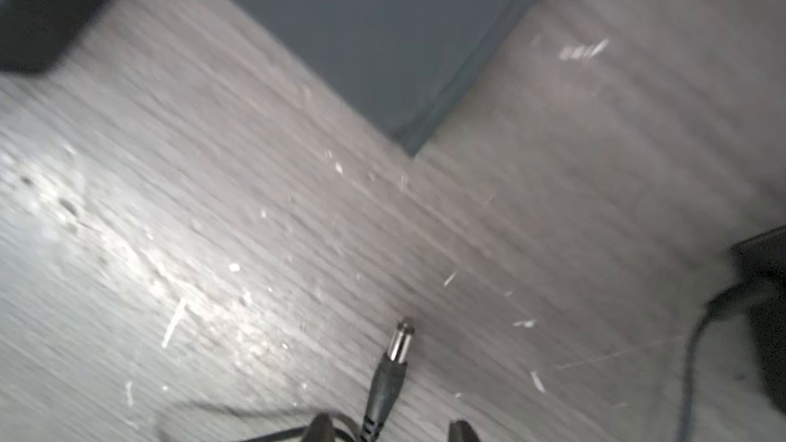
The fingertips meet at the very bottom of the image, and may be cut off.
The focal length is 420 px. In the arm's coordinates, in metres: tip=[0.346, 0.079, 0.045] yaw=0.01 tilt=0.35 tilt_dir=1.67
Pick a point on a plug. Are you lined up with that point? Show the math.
Plug: pixel (396, 348)
Where the gripper would land: (391, 370)
Error right in the picture ≈ 0.002 m
Error up in the picture ≈ 0.007 m
Picture right, in the arm's axes = (cos(yaw), sin(yaw)) = (cos(0.01), sin(0.01)) = (1.000, 0.010)
Picture up, in the arm's axes = (-sin(yaw), cos(yaw)) = (-0.010, 1.000)
Move = error right · picture right + error up · picture up = 0.002 · (1.000, 0.010) + 0.007 · (-0.010, 1.000) = (0.002, 0.007) m
Target = tip + move = (0.346, 0.079) + (0.002, 0.007) = (0.348, 0.086) m
Length of the move = √(0.002² + 0.007²) = 0.007 m
Lined up (within 0.02 m)? 0.007 < 0.02, so yes
